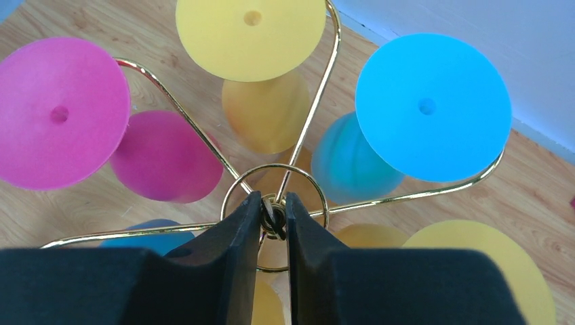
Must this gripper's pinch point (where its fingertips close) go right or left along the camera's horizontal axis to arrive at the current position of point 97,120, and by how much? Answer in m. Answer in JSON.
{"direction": "left", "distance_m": 0.083}

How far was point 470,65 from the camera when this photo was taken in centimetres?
15.1

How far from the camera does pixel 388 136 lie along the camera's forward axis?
14.3cm

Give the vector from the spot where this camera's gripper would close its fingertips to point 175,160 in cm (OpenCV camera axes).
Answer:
(-8.2, -2.0, 8.4)

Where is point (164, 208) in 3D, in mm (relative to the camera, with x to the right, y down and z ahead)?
(-190, 76, 459)

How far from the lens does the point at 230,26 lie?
5.87 inches

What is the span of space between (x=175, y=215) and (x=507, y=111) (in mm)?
438

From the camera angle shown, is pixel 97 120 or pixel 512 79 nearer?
pixel 97 120

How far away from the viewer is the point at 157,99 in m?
0.49

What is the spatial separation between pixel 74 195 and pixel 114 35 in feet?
0.94

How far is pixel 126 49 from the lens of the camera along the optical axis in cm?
51.0

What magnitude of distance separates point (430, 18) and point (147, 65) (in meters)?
0.49

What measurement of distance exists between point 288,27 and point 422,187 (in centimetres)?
42.7

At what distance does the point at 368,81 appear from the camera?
0.15 meters

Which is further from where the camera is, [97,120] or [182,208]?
[182,208]

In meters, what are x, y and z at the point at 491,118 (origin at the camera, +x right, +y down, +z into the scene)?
(0.104, -0.022, 0.145)

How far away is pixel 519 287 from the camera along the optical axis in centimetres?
13.3

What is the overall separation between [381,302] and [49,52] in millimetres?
185

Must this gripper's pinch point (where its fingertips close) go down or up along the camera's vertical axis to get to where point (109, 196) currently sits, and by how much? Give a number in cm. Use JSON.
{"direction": "down", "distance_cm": 3.6}

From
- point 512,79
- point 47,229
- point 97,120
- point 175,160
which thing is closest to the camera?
point 97,120

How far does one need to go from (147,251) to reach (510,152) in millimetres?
637

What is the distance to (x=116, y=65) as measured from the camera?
0.463 feet

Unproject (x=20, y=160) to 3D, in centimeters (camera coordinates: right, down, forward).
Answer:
(-12.2, 0.0, 13.3)

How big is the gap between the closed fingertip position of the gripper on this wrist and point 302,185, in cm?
31.2

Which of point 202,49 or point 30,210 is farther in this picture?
point 30,210

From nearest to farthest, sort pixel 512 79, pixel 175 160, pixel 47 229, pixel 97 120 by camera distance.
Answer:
1. pixel 97 120
2. pixel 175 160
3. pixel 47 229
4. pixel 512 79

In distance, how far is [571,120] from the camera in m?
0.49
